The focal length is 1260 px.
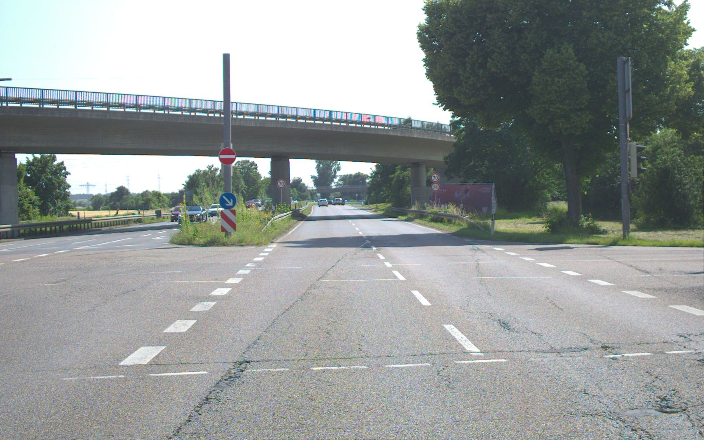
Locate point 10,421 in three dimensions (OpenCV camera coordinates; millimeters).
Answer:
(-2325, 1406, 8623)

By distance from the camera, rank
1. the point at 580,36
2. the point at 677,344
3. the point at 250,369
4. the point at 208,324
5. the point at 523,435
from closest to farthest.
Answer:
the point at 523,435 < the point at 250,369 < the point at 677,344 < the point at 208,324 < the point at 580,36

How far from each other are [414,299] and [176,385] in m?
9.26

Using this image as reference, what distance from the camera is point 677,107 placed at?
49089mm

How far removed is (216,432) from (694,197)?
57308 millimetres

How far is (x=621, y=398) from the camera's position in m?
9.81

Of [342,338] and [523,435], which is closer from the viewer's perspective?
[523,435]

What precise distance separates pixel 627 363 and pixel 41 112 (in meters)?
59.0

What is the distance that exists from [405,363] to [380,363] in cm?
24

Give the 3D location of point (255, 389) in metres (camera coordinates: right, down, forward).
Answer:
(-0.76, 1.40, 10.20)

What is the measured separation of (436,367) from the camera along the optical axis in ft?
37.7

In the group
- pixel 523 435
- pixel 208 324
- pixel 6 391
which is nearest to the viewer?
pixel 523 435

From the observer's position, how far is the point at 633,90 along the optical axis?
4244cm

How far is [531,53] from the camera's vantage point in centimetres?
5110

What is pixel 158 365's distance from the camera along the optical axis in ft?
38.1

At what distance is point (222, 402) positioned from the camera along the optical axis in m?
9.51

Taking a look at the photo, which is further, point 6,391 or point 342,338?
point 342,338

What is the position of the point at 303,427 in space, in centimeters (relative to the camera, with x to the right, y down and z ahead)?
(-31, 142, 847)

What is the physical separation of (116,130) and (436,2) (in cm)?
2998

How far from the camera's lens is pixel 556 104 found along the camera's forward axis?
164 feet

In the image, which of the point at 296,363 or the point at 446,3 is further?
the point at 446,3

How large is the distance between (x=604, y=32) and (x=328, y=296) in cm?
3289

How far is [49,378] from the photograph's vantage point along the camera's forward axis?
10.9 m
